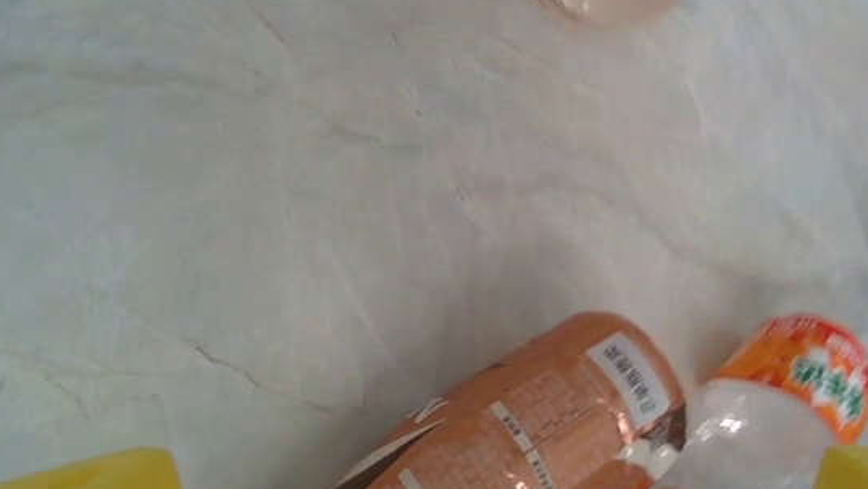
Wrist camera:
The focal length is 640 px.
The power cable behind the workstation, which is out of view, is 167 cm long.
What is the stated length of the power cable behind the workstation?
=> 167 cm
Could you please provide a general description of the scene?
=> A pale, marble-patterned surface fills most of the view, with a brown-labelled bottle and a clear item bearing an orange label lying close together towards the lower right. Part of a pinkish object is visible at the top edge. Yellow gripper tips appear in the two lower corners.
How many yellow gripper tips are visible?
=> Two yellow gripper tips are visible.
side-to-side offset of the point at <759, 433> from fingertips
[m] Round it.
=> right by 0.10
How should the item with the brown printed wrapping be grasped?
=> Gently, around its sides
